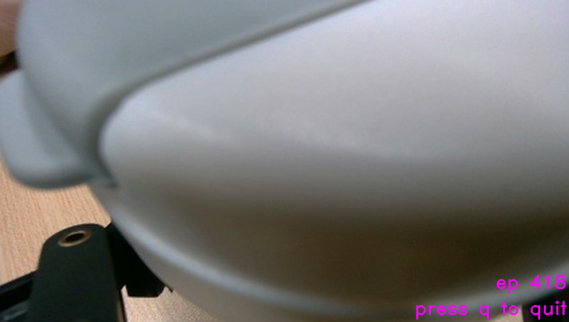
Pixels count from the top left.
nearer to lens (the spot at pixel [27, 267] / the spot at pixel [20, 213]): The spot at pixel [27, 267].
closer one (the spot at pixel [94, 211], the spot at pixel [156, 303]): The spot at pixel [156, 303].
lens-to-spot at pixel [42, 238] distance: 14.4 cm.
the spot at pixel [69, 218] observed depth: 15.1 cm.
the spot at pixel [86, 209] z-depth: 15.3 cm.
